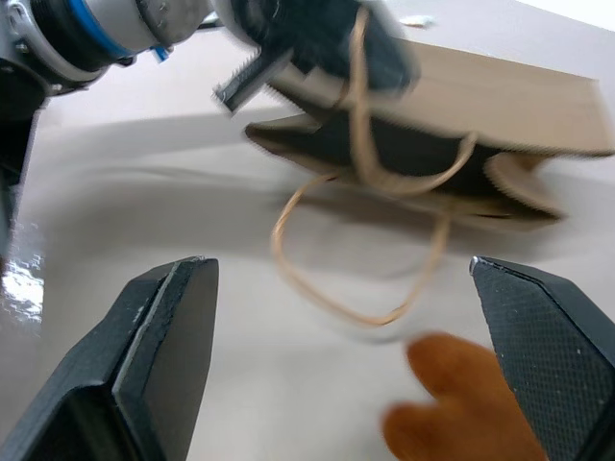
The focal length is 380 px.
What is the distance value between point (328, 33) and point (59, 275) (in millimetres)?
227

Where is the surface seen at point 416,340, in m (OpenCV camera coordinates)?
(0.059, 0.058, 0.198)

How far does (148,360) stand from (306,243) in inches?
7.78

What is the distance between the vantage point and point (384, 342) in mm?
201

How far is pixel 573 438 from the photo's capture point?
65 millimetres

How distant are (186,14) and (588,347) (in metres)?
0.272

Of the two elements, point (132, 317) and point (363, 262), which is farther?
point (363, 262)

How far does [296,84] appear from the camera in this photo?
22.0cm

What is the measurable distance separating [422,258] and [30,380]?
23.3 centimetres

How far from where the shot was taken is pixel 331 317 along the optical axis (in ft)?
0.704

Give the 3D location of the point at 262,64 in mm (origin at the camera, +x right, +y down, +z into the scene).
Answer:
(-20, -83, 191)

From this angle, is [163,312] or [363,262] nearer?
[163,312]

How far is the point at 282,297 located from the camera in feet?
0.742

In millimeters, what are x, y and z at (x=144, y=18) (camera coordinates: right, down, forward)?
(-98, -131, 234)

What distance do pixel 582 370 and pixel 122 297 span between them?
0.080 m

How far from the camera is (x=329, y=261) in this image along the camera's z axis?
24.3cm

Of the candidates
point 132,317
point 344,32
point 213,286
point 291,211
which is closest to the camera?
point 132,317

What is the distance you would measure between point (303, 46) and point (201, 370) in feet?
0.527

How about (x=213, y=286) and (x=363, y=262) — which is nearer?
(x=213, y=286)

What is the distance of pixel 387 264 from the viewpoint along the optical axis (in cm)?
23.7

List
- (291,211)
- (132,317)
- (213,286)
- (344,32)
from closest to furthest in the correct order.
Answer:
(132,317), (213,286), (344,32), (291,211)

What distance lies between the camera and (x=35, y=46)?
0.240 metres

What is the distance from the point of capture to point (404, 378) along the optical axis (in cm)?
18.7
